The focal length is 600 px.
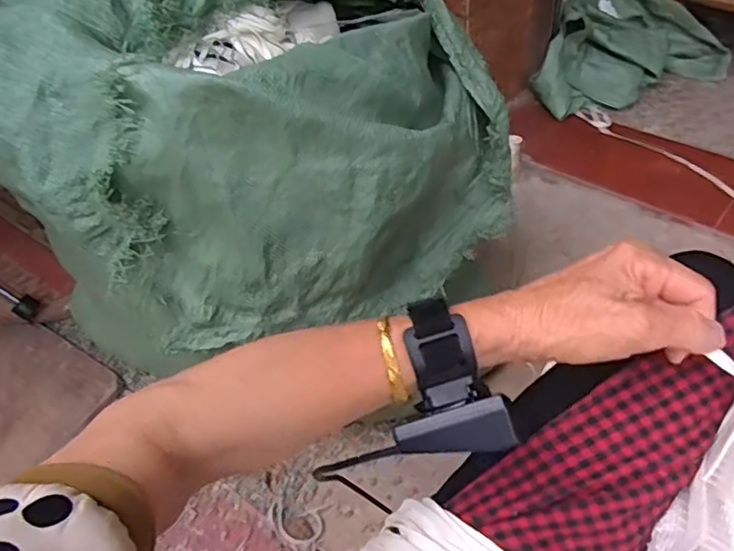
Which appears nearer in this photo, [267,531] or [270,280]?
[270,280]

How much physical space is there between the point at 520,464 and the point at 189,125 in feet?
1.274

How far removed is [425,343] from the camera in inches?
13.31

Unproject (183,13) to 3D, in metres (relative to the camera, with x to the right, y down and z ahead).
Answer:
(-0.212, -0.303, 0.686)

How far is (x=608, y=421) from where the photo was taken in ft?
1.261

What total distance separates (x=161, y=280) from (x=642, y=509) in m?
0.486

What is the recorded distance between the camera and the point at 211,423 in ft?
1.040

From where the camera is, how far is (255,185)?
1.868 feet

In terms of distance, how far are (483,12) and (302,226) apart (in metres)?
0.693

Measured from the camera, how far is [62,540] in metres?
0.241

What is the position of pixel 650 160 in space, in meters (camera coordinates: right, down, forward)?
(0.512, -0.209, 1.074)

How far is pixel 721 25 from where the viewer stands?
1.238m

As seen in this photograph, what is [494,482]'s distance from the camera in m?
0.398

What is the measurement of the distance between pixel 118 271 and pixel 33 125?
162 millimetres

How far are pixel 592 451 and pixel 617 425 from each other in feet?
0.074

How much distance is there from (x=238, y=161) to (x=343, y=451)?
494 millimetres

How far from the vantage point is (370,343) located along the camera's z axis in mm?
340

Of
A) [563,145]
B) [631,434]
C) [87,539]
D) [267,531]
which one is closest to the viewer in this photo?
[87,539]

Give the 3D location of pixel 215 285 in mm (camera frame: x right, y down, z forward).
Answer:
(-156, 9, 625)

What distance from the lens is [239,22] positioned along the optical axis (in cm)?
71.9

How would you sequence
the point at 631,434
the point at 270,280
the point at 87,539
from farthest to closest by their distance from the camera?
the point at 270,280 > the point at 631,434 > the point at 87,539

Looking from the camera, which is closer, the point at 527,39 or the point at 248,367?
the point at 248,367

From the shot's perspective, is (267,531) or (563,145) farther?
(563,145)
